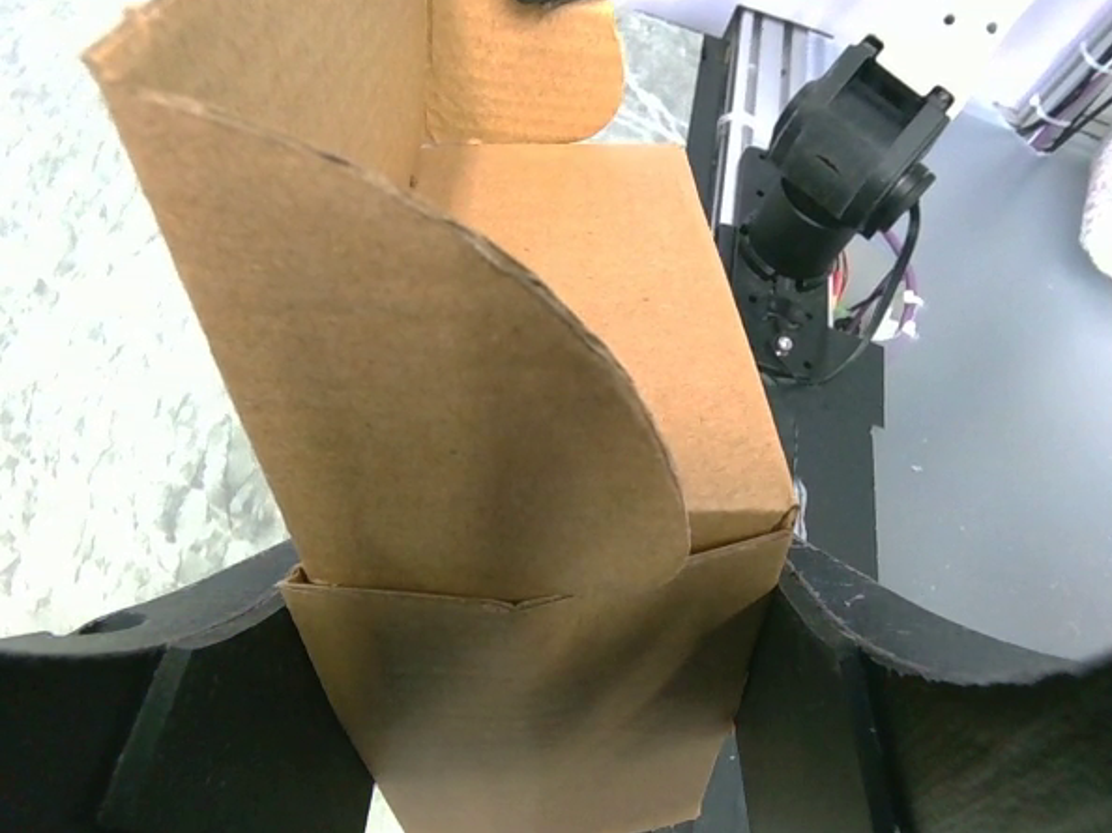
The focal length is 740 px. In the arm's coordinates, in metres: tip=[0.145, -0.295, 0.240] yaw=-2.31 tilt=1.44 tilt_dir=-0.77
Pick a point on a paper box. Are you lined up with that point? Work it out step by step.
Paper box: at (468, 313)
Spot straight below the gripper: (567, 497)
Offset right in the image ≈ -0.024 m
Offset up in the image ≈ -0.024 m, after correcting for the viewing angle (in raw pixels, the point is above the landing spot)
Image right, in the arm's axes = (cos(yaw), sin(yaw)) = (cos(-2.31), sin(-2.31)) = (-0.674, -0.739)
Image up, in the arm's axes = (-sin(yaw), cos(yaw)) = (0.739, -0.674)
Move = offset right × image right + offset up × image up = -0.024 × (-0.674, -0.739) + (-0.024) × (0.739, -0.674) = (-0.002, 0.034) m
Goal = tip + move = (0.145, -0.295) + (-0.002, 0.034) = (0.143, -0.261) m
Length of the move = √((-0.002)² + 0.034²) = 0.034 m
Lined up (within 0.02 m)? 0.034 ≥ 0.02, so no
